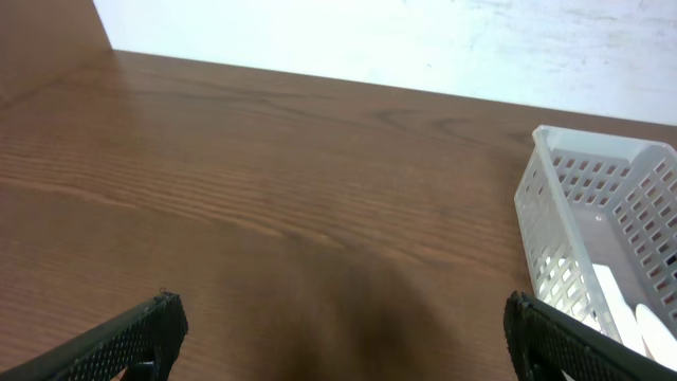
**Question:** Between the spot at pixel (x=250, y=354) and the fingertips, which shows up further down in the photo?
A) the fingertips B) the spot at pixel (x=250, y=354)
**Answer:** B

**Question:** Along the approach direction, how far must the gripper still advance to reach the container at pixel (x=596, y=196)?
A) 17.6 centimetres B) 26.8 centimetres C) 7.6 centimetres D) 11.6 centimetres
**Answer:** B

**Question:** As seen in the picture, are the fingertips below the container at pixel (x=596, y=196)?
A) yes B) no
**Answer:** A

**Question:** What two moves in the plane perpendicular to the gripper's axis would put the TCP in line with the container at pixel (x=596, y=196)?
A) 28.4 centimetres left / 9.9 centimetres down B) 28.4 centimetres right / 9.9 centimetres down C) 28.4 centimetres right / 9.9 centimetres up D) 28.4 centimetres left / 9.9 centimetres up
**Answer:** B

